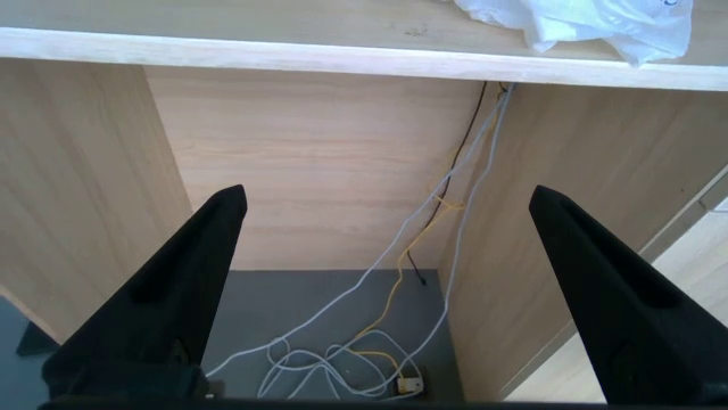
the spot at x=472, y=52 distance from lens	25.0 cm.
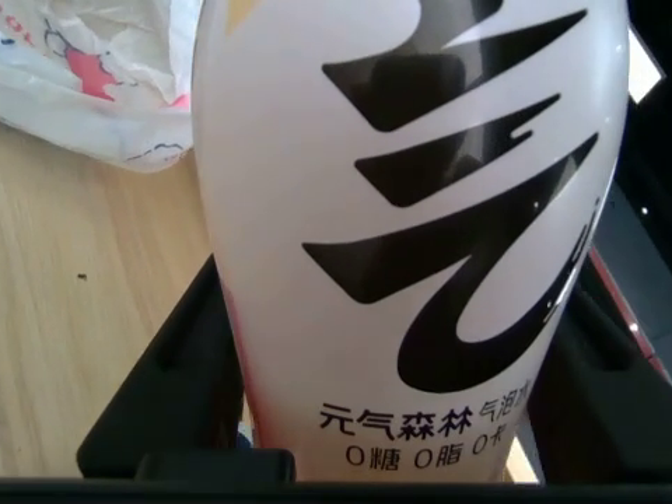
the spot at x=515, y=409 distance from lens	8.2 cm.
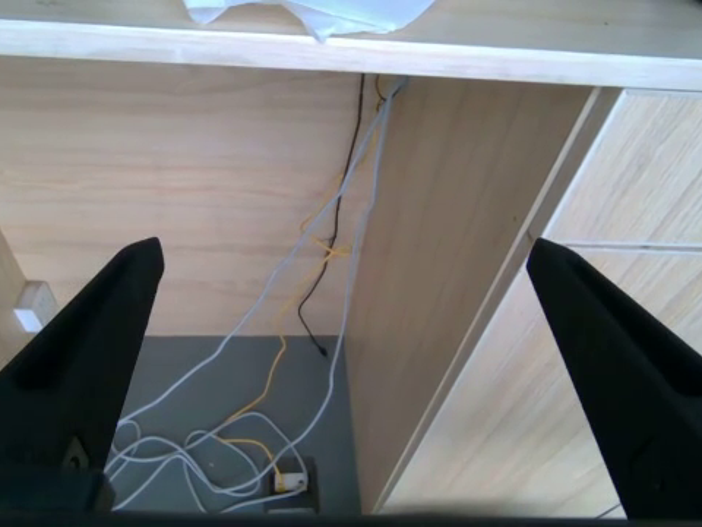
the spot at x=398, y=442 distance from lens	69.1 cm.
